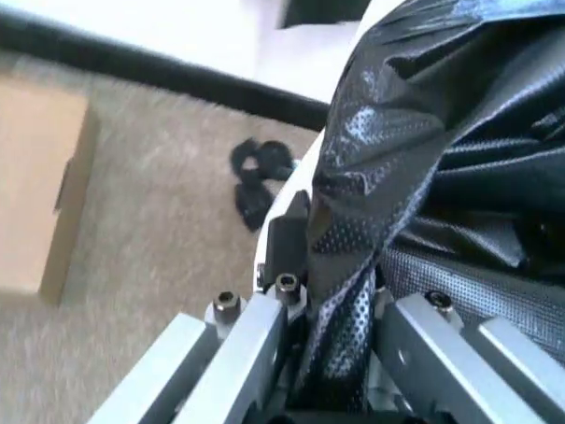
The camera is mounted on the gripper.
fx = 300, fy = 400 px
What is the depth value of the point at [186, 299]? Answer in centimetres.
39 centimetres
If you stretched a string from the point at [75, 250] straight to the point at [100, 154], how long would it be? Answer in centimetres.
11 centimetres
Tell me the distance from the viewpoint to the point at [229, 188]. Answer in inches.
19 inches
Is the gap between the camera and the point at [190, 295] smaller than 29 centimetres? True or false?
False
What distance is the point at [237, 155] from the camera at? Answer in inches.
19 inches
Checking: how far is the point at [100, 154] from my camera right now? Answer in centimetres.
42 centimetres
